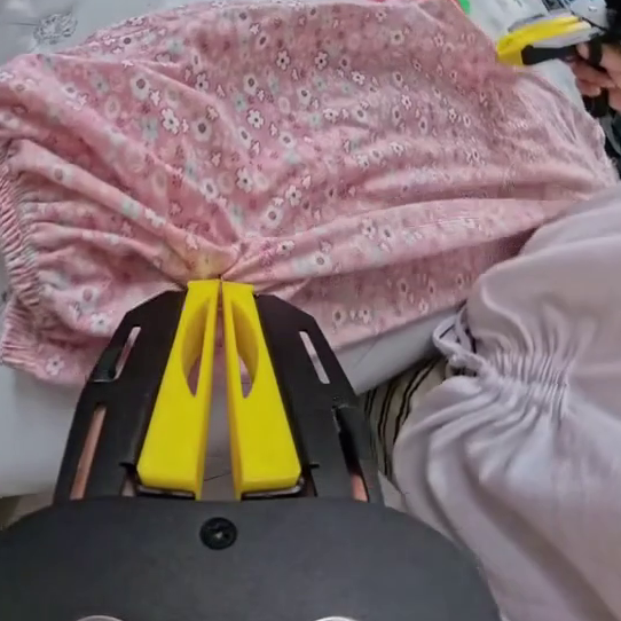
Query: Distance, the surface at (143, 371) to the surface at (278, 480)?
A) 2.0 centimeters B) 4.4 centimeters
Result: B)
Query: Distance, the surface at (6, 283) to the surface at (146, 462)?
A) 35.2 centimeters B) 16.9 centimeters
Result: B)
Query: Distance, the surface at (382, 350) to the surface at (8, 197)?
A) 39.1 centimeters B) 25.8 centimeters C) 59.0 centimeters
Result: B)
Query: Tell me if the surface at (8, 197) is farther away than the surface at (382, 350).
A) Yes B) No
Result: B)
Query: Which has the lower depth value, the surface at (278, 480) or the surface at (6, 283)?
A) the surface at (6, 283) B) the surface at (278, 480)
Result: B)
